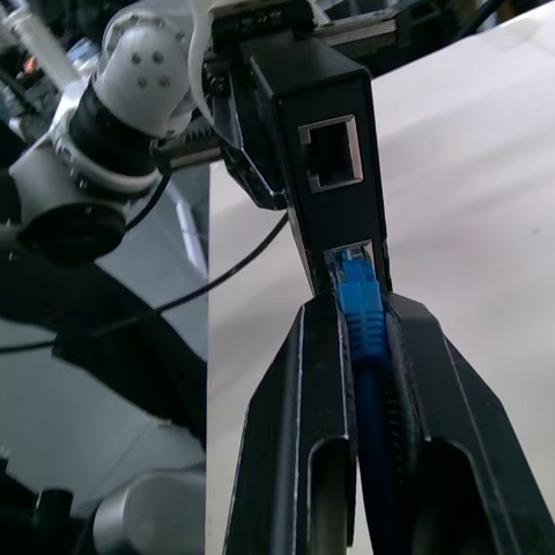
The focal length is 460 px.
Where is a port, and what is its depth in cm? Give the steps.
Pixel: (330, 141)
Endpoints: (325, 121), (339, 186)
Size in the image = sqrt((339 - 325)^2 + (186 - 121)^2) = 66 px
Actual size: about 1.5 cm
Depth = focal length * actual size / size in the image = 460 * 1.5 / 66 = 10.5 cm
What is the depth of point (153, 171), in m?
0.28
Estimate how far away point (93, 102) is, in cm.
23.7
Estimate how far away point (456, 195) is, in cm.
34.1
